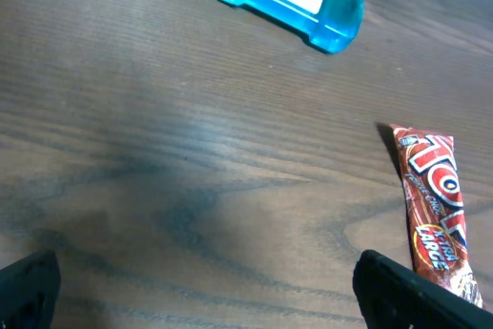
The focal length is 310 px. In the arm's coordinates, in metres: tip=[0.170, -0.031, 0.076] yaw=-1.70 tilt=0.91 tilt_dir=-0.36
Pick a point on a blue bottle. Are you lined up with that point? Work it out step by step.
Blue bottle: at (318, 9)
Where the gripper would land, going straight down: (159, 279)
Offset right in the image ~ 0.110 m
Offset up in the image ~ 0.204 m
Image right, in the arm's axes = (cos(yaw), sin(yaw)) = (cos(-1.70), sin(-1.70)) = (-0.129, -0.992)
Image up, in the arm's axes = (-sin(yaw), cos(yaw)) = (0.992, -0.129)
Move = offset right * image right + offset up * image up = 0.110 * (-0.129, -0.992) + 0.204 * (0.992, -0.129) = (0.188, -0.135) m
Target = tip + move = (0.170, -0.031) + (0.188, -0.135) = (0.358, -0.166) m
Length of the move = sqrt(0.188**2 + (-0.135)**2) = 0.231 m
Lined up (within 0.02 m)? 0.231 >= 0.02, so no
